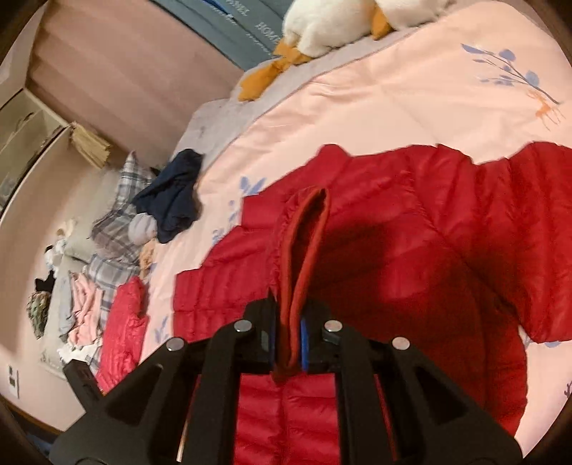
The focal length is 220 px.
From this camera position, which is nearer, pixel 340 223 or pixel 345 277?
pixel 345 277

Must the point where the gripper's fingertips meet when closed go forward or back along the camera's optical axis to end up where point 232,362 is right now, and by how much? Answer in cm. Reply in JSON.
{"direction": "back", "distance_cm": 7.2}

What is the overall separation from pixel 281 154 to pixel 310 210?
13.74 inches

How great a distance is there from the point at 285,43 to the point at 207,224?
61.3cm

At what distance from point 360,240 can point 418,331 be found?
98mm

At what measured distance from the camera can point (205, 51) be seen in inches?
31.73

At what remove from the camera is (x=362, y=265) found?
18.0cm

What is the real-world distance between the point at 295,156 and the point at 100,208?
141.8 centimetres

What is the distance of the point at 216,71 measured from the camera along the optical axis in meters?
0.919

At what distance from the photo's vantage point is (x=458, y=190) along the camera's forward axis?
13.7 centimetres

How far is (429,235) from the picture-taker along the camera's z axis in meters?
0.146

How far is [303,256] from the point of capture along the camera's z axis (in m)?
0.104

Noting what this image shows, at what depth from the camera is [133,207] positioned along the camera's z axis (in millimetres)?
990

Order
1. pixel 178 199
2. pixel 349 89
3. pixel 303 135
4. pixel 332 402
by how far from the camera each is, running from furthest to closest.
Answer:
pixel 178 199, pixel 303 135, pixel 349 89, pixel 332 402

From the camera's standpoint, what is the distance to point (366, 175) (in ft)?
0.708

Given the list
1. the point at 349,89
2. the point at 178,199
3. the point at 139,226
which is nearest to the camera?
the point at 349,89

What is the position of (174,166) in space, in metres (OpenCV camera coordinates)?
(-0.325, -0.177, 0.566)

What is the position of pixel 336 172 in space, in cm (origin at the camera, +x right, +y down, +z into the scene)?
(5.9, -6.4, 24.8)

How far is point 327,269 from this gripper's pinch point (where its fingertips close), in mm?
83

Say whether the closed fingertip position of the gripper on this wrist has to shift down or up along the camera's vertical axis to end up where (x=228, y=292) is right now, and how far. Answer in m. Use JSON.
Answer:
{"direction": "down", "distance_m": 0.047}

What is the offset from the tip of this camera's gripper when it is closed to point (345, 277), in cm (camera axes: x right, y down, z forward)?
(5.1, 0.8, 5.7)

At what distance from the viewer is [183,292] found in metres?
0.332

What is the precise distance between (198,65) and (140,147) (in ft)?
2.480

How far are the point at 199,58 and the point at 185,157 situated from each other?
74.3 cm

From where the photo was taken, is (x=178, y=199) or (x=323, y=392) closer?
(x=323, y=392)

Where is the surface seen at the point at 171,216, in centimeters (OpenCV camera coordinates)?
(-33.2, -3.1, 57.3)

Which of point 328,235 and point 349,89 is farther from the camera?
point 349,89
